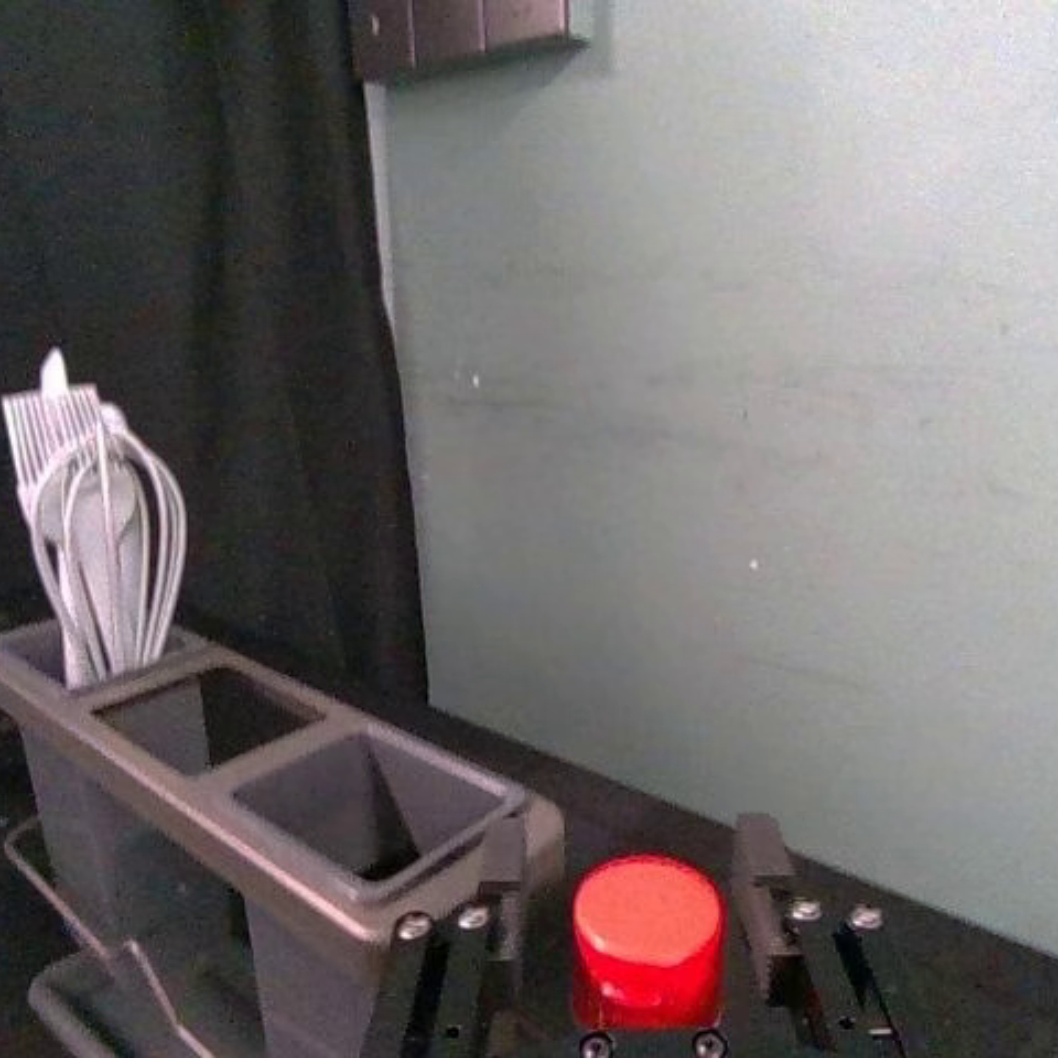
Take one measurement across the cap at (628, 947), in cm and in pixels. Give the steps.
True span: about 2.8 cm
Edge pixels: (574, 947), (724, 947)
Span in the image = 724 - 574 = 150 px
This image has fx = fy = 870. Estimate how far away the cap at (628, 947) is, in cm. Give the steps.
Depth = focal length * true span / span in the image = 870 * 2.8 / 150 = 16.2 cm
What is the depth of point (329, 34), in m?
0.81
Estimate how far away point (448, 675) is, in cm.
104.1
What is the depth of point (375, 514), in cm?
96.7
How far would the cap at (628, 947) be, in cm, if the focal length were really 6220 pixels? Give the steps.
Depth = focal length * true span / span in the image = 6220 * 2.8 / 150 = 116.1 cm
